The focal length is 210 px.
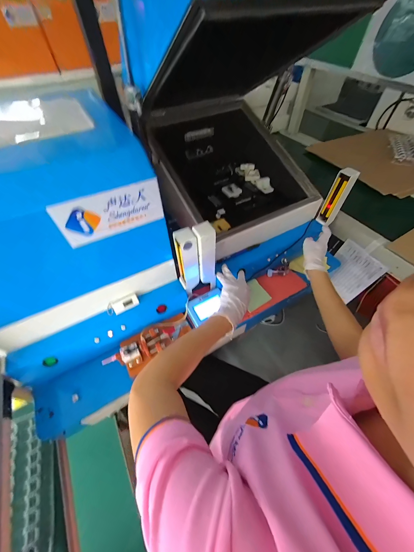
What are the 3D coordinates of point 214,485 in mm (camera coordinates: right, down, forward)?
(5, 150, 152)

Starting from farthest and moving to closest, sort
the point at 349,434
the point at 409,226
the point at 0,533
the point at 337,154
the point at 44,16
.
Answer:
the point at 44,16 → the point at 337,154 → the point at 409,226 → the point at 0,533 → the point at 349,434

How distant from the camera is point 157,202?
36.5 cm

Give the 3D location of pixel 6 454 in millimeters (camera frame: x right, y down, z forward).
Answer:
(-345, 305, 363)

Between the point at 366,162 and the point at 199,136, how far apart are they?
88.3 centimetres

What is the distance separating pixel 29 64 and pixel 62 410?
2032 millimetres

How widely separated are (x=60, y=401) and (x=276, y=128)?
4.785 feet

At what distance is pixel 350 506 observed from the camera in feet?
0.400

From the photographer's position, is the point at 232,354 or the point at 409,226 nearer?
the point at 409,226

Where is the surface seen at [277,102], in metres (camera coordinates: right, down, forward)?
(0.211, -0.520, 0.633)

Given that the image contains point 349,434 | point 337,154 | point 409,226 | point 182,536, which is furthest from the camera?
point 337,154

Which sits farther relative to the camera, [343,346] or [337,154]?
[337,154]

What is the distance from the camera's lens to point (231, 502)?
0.461ft

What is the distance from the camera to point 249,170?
727mm

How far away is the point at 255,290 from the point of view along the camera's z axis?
1.936ft

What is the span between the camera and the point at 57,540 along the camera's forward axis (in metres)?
0.400

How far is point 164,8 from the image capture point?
1.616 feet

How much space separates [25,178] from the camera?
347mm

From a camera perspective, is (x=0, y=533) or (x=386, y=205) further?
(x=386, y=205)

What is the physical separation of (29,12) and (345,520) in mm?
2138

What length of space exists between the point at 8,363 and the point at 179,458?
0.457m

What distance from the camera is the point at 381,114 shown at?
3.423ft

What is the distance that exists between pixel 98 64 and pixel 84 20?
0.070 m
